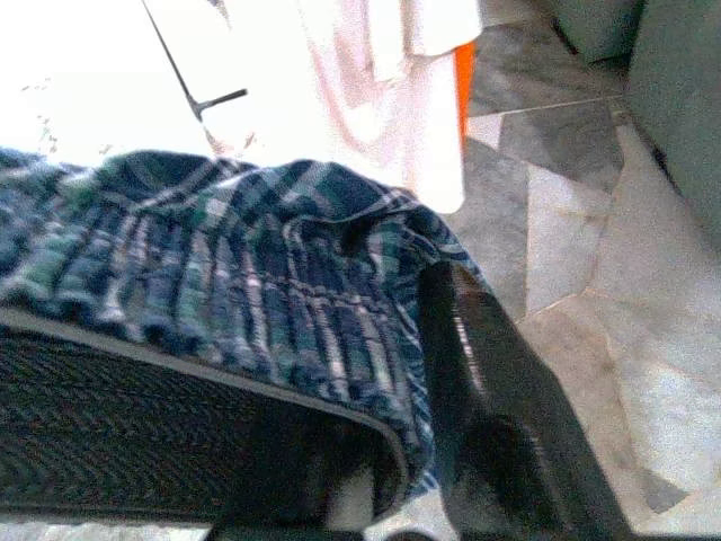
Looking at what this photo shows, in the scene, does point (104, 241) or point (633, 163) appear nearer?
point (104, 241)

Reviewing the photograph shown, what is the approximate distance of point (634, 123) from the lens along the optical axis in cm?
90.0

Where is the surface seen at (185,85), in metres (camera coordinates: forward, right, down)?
(1.067, -0.409, -0.421)

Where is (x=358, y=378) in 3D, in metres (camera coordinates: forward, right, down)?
(0.074, 0.000, 0.018)

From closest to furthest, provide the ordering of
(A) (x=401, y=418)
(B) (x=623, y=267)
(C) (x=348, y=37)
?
(A) (x=401, y=418) < (C) (x=348, y=37) < (B) (x=623, y=267)

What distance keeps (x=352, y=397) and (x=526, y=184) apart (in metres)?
0.886

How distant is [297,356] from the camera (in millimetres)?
73

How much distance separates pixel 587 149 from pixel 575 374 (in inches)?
17.67

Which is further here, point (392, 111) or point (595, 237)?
point (595, 237)

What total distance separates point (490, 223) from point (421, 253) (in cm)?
79.3

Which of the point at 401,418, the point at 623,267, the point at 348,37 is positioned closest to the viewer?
the point at 401,418

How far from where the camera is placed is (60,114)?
123.3 cm

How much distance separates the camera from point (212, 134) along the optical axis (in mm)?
1091

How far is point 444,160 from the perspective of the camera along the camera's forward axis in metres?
0.705

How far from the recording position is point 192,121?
113.0cm

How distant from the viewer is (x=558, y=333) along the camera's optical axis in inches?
29.43

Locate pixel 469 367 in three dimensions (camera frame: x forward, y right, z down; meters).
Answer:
(0.063, 0.015, 0.014)

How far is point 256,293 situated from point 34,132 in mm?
1458

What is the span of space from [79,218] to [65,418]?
14.8cm

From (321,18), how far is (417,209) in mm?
625

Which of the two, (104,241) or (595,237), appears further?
(595,237)

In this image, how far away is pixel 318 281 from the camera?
8.8 centimetres

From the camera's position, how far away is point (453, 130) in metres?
0.659
